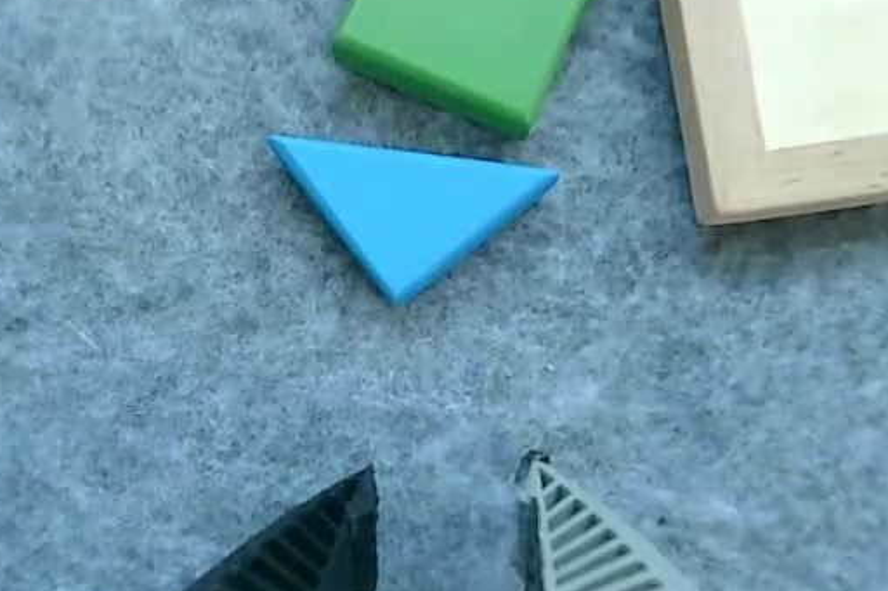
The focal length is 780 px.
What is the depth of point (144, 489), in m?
0.126
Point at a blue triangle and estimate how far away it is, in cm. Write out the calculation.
Location: (410, 208)
Endpoints: (395, 302), (414, 151)
Apparent size = √((414 - 395)² + (302 - 151)²) = 152 px
Actual size ≈ 2.4 cm
Distance from the camera = focal length · actual size / apparent size = 780 · 2.4 / 152 = 12.3 cm
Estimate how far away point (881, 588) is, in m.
0.126
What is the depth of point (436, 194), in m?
0.122
